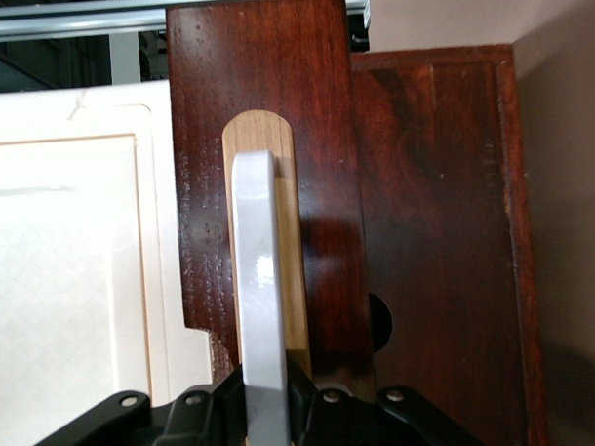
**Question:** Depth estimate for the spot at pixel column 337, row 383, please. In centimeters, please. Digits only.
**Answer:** 16.1

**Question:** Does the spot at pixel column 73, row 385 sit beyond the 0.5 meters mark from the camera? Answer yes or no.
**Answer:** no

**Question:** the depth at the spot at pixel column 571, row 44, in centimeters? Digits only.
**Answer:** 18.7

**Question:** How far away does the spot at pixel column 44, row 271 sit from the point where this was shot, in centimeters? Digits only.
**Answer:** 24.3

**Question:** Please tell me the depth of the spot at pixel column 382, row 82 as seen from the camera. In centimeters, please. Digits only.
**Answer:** 23.4

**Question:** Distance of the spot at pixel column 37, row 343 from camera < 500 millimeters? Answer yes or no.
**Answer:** yes

